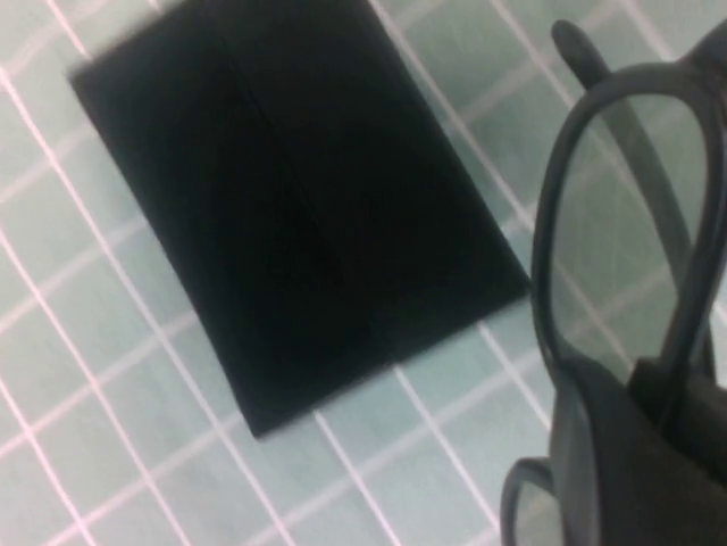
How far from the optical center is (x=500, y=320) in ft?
1.000

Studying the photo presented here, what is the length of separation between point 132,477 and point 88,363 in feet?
0.190

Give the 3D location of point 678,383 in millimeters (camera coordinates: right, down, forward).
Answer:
(48, 15, 105)

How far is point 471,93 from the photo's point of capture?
0.314m

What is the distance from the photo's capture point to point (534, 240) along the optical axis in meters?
0.301

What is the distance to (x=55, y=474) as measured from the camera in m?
0.330

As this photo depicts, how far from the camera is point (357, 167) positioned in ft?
0.914

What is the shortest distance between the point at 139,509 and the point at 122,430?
3.7cm

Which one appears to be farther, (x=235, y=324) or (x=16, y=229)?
(x=16, y=229)

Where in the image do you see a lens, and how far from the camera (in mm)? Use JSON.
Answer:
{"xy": [619, 216], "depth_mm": 296}

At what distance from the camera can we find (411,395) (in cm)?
30.8

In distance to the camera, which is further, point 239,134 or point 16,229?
point 16,229

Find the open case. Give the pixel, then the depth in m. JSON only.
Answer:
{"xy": [297, 216], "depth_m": 0.281}

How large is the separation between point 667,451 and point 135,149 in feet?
0.848

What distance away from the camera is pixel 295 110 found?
28.4 centimetres

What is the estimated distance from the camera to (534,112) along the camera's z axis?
0.309m

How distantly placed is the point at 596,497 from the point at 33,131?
332 millimetres

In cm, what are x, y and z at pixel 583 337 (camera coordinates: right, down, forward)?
(9.5, 2.1, 29.8)
